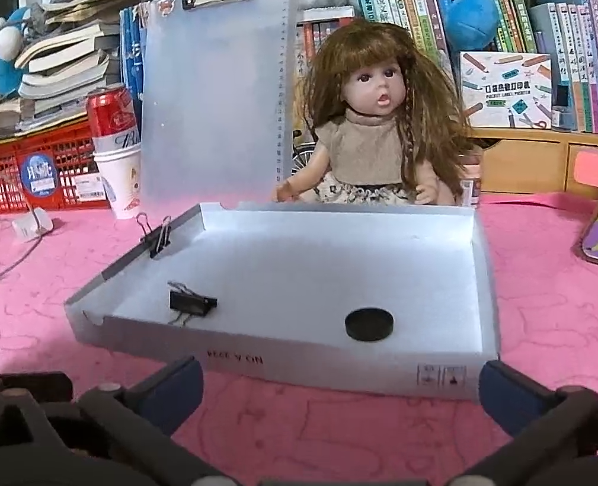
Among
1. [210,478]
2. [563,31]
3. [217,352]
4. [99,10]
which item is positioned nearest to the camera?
[210,478]

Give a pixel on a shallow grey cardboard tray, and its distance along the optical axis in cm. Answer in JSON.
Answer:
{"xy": [291, 364], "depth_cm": 25.1}

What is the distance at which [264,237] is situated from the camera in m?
0.458

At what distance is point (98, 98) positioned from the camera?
52.3 centimetres

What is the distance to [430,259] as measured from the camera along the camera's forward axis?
387 millimetres

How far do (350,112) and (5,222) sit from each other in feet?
2.037

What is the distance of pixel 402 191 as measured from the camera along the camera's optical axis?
0.490m

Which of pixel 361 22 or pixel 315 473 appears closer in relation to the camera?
pixel 315 473

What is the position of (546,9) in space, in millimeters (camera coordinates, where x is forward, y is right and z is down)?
(443, 307, -304)

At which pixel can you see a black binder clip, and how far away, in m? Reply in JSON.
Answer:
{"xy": [192, 303], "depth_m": 0.335}

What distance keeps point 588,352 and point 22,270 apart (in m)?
0.578

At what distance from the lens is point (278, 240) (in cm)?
45.1

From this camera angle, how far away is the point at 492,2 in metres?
0.454

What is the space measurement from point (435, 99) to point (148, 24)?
41.5cm

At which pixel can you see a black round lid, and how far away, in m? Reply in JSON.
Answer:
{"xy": [368, 323], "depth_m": 0.302}

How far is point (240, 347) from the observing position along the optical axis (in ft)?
0.844

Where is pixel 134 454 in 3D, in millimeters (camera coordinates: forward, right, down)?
(65, -28, 35)

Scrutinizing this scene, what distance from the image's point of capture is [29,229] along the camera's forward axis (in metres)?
0.556

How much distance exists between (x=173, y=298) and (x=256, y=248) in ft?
0.398

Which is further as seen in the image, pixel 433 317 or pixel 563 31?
pixel 563 31
